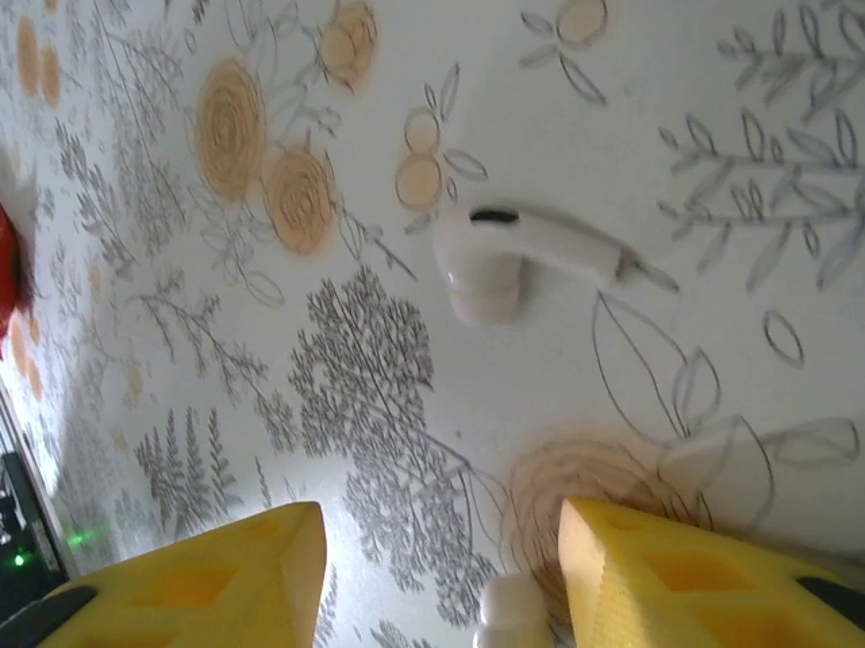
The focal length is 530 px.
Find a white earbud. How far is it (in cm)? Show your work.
Position in the image: (481, 242)
Edge pixels: (444, 276), (580, 229)
Size in the image = sqrt((580 - 444)^2 + (276 - 229)^2) = 144 px
Real size: about 2.4 cm
Distance = focal length * real size / size in the image = 530 * 2.4 / 144 = 8.8 cm
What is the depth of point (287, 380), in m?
0.151
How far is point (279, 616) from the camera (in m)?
0.068
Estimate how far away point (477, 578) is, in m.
0.112
